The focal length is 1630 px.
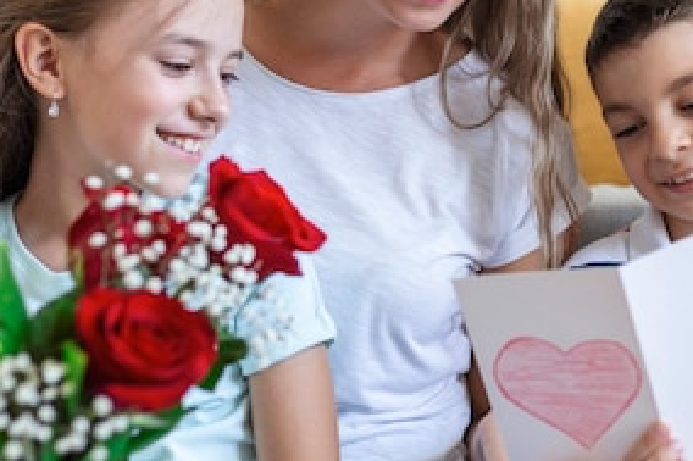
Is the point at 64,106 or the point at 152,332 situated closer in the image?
the point at 152,332

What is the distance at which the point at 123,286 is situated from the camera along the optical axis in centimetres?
91

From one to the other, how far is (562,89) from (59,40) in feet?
1.72

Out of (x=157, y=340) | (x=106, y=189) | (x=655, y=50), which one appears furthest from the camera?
(x=655, y=50)

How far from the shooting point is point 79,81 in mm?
1251

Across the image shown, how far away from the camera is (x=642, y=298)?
1090 millimetres

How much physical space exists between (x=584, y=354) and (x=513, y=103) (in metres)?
0.42

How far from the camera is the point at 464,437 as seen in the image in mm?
1488

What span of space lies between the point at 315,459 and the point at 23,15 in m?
0.41

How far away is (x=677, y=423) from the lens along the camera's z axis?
115 centimetres

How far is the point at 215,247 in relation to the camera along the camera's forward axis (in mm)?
926

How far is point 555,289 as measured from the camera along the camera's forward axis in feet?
3.67

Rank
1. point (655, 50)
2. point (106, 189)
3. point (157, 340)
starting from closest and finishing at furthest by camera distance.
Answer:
1. point (157, 340)
2. point (106, 189)
3. point (655, 50)

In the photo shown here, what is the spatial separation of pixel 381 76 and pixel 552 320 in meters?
0.44

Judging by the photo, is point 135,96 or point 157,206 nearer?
point 157,206

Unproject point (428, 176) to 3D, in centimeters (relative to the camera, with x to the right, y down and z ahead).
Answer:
(7, -5, 147)

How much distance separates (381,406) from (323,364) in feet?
0.55

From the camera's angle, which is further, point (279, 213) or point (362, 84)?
point (362, 84)

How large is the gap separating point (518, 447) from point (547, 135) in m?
0.36

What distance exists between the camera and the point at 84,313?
856mm

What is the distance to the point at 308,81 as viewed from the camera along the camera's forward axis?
150 cm

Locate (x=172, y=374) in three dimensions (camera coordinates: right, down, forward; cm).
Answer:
(-9, 7, 85)

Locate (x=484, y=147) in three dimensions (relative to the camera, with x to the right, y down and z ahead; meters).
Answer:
(0.13, -0.08, 1.49)
